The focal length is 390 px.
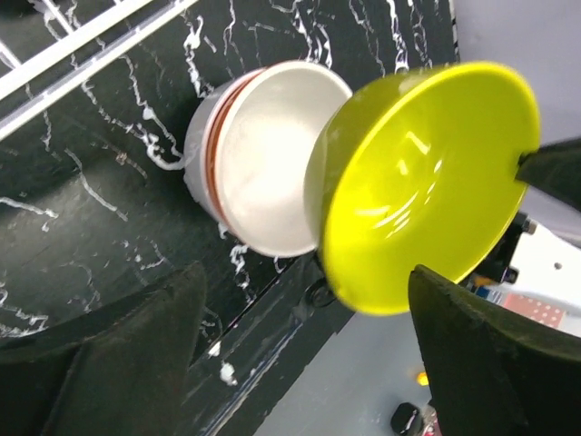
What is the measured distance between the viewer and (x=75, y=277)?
239mm

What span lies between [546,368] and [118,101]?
0.794 feet

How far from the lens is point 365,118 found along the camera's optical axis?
129 millimetres

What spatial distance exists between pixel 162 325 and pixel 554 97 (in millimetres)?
585

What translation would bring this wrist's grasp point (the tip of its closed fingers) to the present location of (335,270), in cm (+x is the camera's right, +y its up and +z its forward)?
(1.2, -0.1, 0.1)

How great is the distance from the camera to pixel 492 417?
0.076 m

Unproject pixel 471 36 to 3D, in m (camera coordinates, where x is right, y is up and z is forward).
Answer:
(0.248, 0.248, 0.524)

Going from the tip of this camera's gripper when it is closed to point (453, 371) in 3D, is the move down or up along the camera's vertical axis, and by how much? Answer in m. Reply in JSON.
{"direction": "down", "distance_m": 0.020}

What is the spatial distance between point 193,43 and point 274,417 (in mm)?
351

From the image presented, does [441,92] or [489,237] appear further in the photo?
[489,237]

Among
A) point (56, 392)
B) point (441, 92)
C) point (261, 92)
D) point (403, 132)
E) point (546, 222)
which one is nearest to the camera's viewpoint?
point (56, 392)

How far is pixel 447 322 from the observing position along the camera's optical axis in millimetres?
101

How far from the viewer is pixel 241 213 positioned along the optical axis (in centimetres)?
25.6

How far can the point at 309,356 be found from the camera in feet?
1.369

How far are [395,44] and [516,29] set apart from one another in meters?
0.204

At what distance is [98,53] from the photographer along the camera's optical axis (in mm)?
221

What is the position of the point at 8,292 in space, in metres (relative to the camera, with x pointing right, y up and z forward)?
(-0.152, -0.040, 0.218)

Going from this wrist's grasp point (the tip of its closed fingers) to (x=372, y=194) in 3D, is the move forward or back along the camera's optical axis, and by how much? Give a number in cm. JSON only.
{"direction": "forward", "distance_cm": 4.9}

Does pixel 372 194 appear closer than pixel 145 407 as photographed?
No

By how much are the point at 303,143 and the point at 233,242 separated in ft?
0.311

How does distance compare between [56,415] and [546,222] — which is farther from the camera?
[546,222]

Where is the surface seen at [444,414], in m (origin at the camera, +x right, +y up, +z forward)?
(0.042, -0.053, 0.103)

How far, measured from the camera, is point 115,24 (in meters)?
0.224

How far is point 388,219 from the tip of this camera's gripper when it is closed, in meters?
0.075

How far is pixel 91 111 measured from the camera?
225mm

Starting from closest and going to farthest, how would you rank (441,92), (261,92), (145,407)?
(145,407), (441,92), (261,92)
